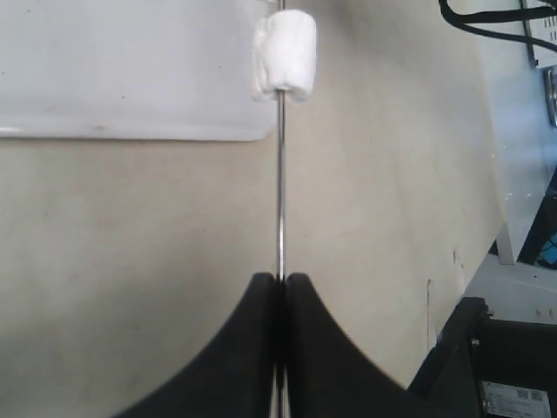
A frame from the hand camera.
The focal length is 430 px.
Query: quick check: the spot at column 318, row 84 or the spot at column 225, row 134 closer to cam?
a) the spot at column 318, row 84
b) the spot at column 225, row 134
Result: b)
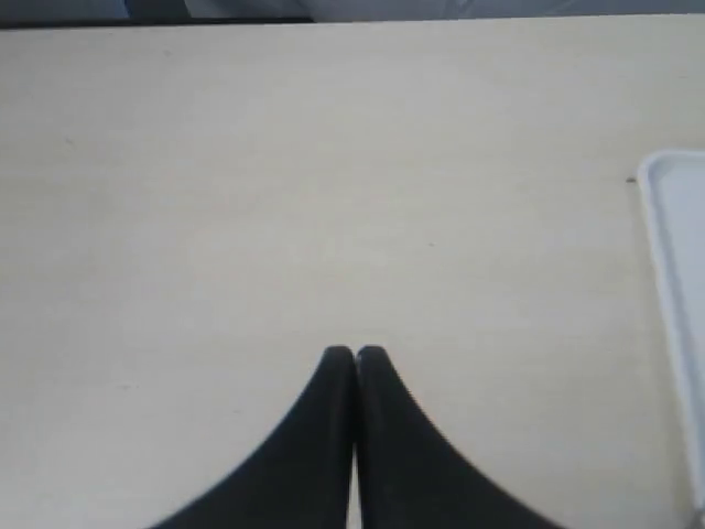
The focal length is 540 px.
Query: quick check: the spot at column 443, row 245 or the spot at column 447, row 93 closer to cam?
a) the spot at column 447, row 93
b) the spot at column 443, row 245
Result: b)
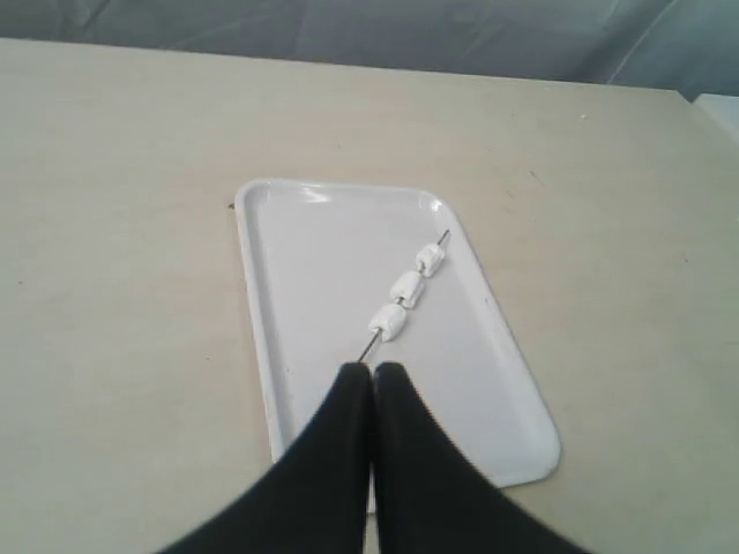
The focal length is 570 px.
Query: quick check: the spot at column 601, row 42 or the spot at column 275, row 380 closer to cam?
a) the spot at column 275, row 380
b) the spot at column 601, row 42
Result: a)
